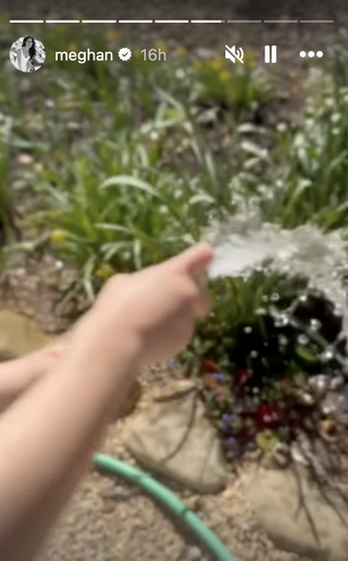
What distance separates the large rock at (x=178, y=443) from the camera? Reply in plain English.
Judging by eye, the large rock at (x=178, y=443) is 10.1 ft from the camera.
